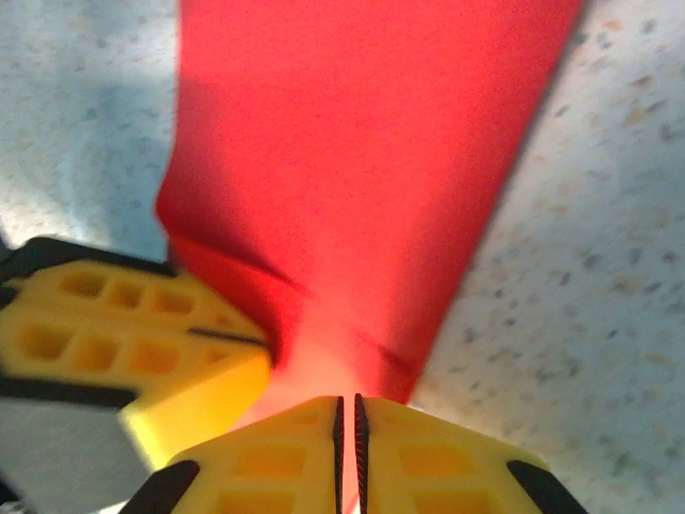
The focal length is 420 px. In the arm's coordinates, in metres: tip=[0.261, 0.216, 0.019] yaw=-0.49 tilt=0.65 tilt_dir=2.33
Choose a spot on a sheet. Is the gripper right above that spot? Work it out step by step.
Sheet: pixel (364, 139)
Where the gripper would land: (378, 392)
Offset right in the image ≈ -0.003 m
Offset up in the image ≈ 0.059 m
Image right, in the arm's axes = (cos(yaw), sin(yaw)) = (cos(-0.49), sin(-0.49)) = (0.882, -0.471)
Image up, in the arm's axes = (-sin(yaw), cos(yaw)) = (0.471, 0.882)
Move = offset right * image right + offset up * image up = -0.003 * (0.882, -0.471) + 0.059 * (0.471, 0.882) = (0.025, 0.053) m
New position = tip + move = (0.261, 0.216) + (0.025, 0.053) = (0.286, 0.269) m
Length of the move = sqrt(0.025^2 + 0.053^2) = 0.059 m
Lined up (within 0.02 m)? 0.059 >= 0.02, so no
